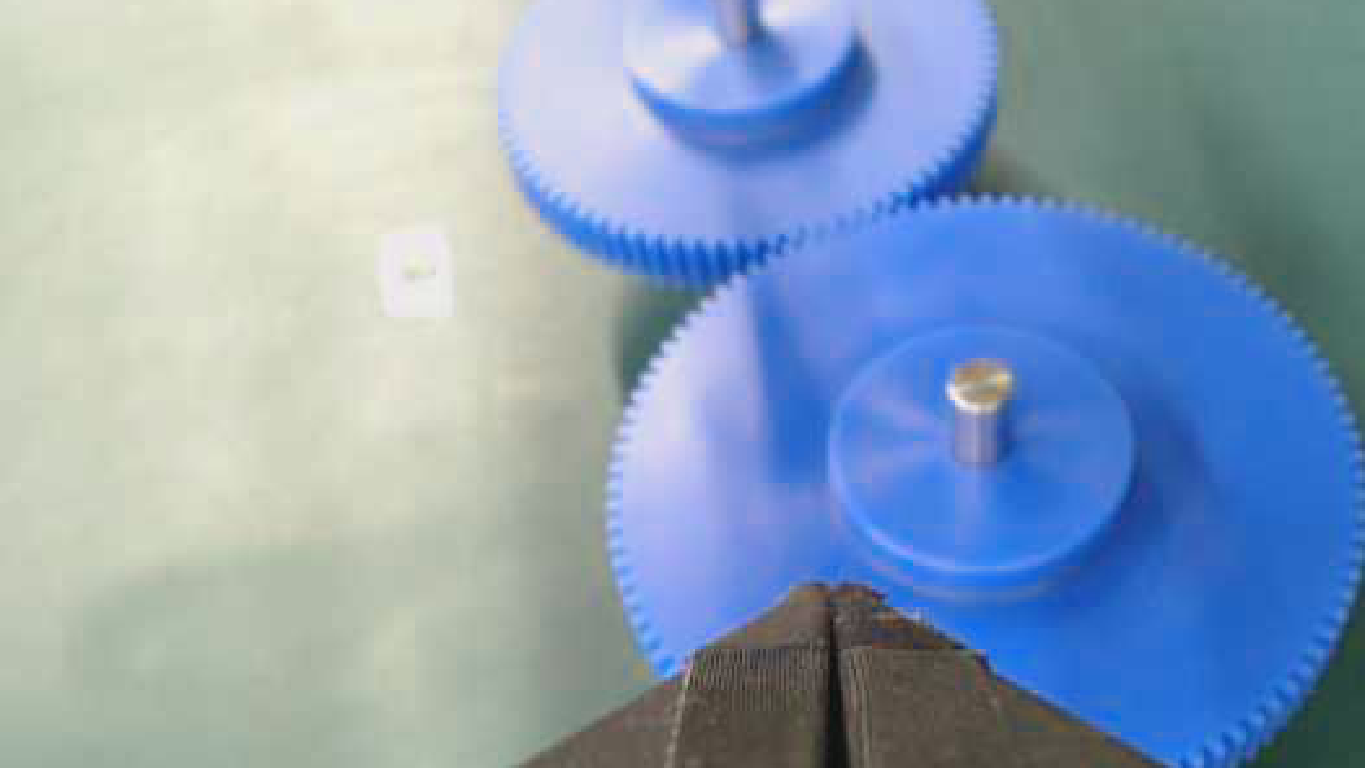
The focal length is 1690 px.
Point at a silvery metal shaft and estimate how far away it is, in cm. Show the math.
Pixel: (982, 385)
Opposite edges: (980, 359), (980, 465)
Apparent span = 465 - 359 = 106 px
Real span ≈ 2.0 cm
Depth = focal length × real span / apparent span = 1690 × 2.0 / 106 = 31.9 cm
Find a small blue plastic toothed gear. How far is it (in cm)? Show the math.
Pixel: (688, 144)
Opposite edges: (499, 114), (992, 114)
Apparent span = 992 - 499 = 493 px
Real span ≈ 11.3 cm
Depth = focal length × real span / apparent span = 1690 × 11.3 / 493 = 38.7 cm
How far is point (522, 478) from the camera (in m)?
0.394
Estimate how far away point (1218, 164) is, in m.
0.431
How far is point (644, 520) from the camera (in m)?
0.327
